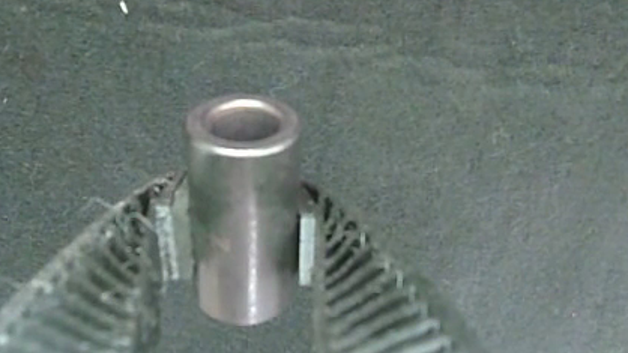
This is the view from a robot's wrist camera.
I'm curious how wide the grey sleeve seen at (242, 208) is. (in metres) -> 0.019 m
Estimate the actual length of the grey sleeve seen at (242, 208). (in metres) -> 0.042 m
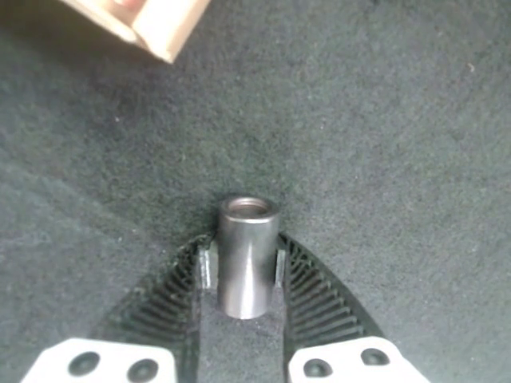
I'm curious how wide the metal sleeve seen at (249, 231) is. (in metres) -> 0.018 m
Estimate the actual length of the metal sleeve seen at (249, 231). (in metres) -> 0.039 m
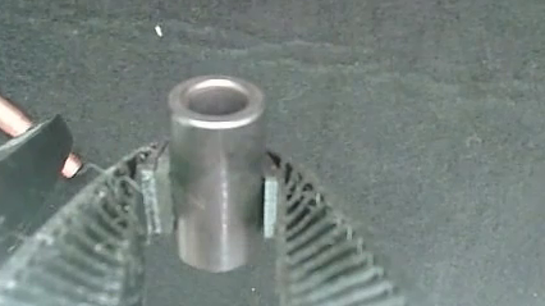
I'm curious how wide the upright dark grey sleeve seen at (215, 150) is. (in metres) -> 0.019 m
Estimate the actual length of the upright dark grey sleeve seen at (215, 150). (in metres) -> 0.042 m
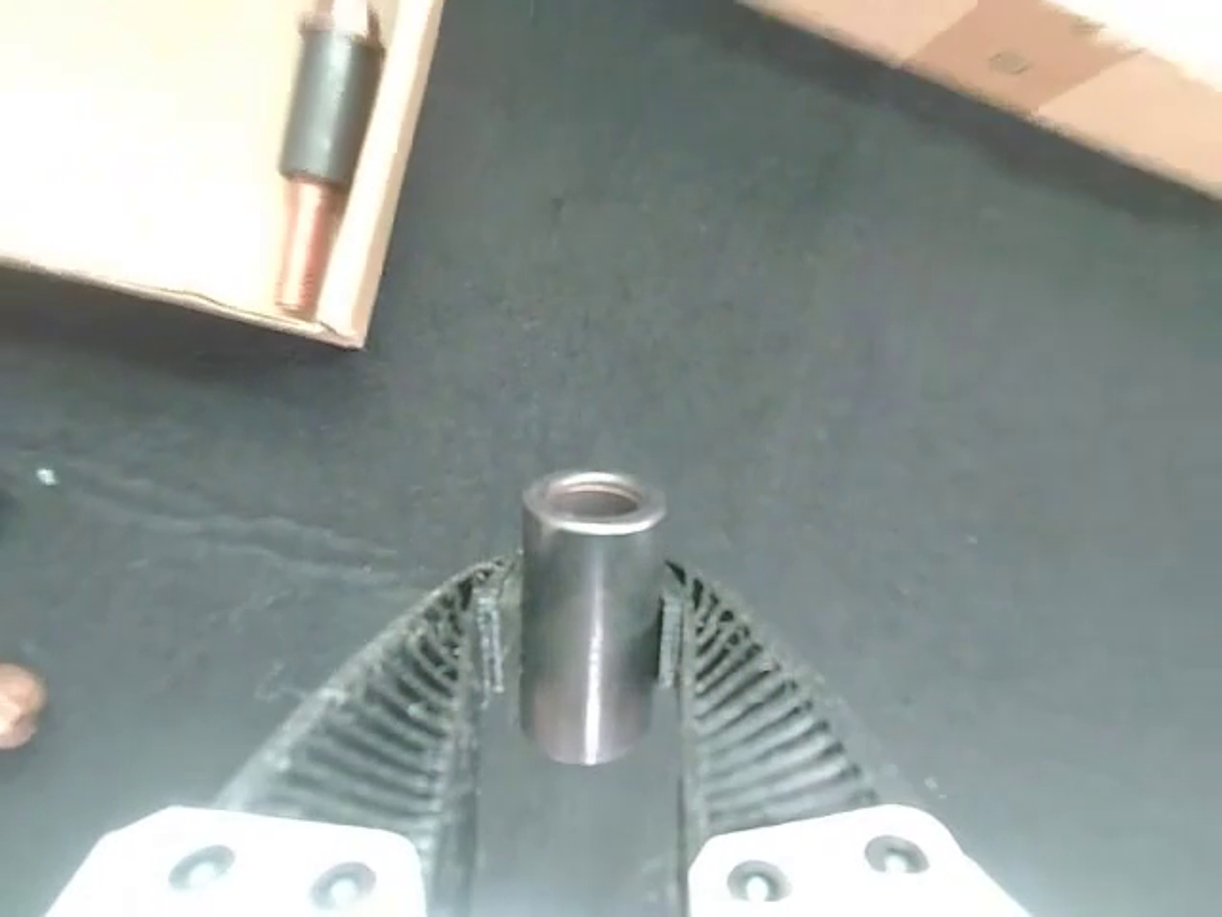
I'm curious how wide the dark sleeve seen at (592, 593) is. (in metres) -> 0.019 m
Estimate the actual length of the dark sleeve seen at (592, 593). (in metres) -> 0.040 m
